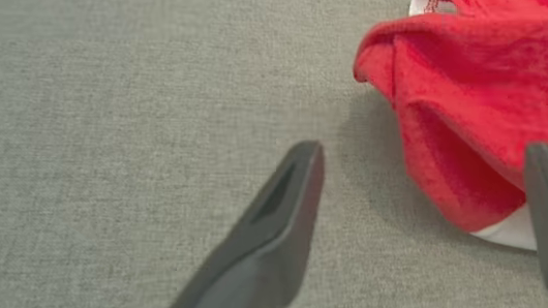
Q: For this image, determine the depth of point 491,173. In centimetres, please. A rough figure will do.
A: Point 491,173 sits about 18cm away.
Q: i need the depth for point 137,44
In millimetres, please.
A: About 274mm from the camera.
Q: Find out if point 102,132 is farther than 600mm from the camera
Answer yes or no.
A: no
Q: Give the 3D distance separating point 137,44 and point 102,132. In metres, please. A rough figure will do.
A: It's about 0.06m.
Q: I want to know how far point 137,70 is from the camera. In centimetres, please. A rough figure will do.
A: Its depth is about 26cm.
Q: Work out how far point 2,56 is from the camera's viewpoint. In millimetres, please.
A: I'd estimate 266mm.
